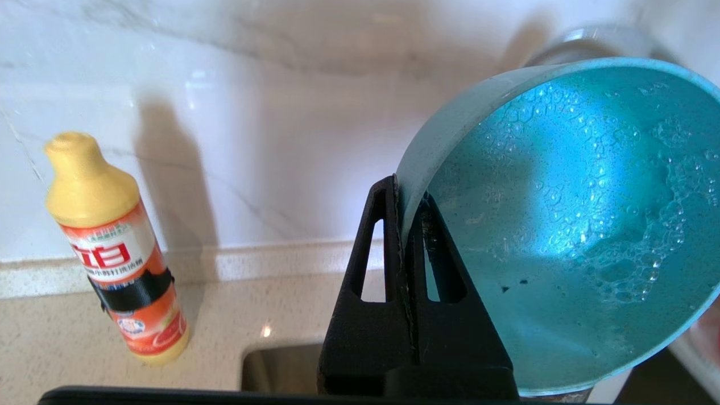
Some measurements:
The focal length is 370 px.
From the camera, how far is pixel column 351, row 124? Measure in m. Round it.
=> 0.37 m
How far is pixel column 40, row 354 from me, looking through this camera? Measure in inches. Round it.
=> 14 in
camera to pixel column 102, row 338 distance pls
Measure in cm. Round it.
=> 38 cm
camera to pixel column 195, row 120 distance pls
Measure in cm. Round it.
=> 34 cm
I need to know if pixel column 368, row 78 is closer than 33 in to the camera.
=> yep
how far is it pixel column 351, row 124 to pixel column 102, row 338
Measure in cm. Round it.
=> 34 cm
